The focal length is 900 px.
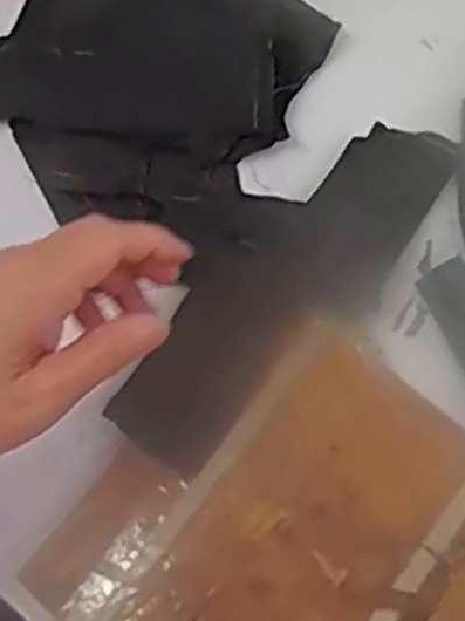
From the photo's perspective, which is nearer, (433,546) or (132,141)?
(433,546)

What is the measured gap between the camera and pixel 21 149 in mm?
503

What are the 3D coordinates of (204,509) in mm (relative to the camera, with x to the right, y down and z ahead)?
(-12, 90, 439)

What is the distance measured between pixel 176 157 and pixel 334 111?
0.091 meters

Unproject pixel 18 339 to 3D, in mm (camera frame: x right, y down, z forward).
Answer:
(-76, 9, 333)

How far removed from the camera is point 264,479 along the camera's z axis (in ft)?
1.442

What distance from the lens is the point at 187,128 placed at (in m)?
0.483

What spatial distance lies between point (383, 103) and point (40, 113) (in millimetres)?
192

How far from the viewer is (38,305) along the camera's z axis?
1.115ft

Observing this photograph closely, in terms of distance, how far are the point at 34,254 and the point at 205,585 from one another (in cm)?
17.5

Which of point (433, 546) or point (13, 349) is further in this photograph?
point (433, 546)

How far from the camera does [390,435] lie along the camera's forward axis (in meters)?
0.440

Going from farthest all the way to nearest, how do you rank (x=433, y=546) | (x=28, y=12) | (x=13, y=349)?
(x=28, y=12) → (x=433, y=546) → (x=13, y=349)

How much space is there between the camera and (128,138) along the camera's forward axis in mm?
487

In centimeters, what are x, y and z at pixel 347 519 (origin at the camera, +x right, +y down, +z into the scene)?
(5.4, 9.5, 43.3)

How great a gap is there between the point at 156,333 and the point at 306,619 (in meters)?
0.153

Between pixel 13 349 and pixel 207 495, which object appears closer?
pixel 13 349

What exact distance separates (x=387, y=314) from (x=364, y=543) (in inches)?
4.25

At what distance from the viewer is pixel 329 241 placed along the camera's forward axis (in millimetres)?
469

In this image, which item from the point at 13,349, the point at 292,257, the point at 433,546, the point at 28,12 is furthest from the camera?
the point at 28,12

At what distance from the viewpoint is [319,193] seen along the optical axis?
18.75 inches

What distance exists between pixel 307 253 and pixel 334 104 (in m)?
0.089

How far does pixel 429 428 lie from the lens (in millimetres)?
441
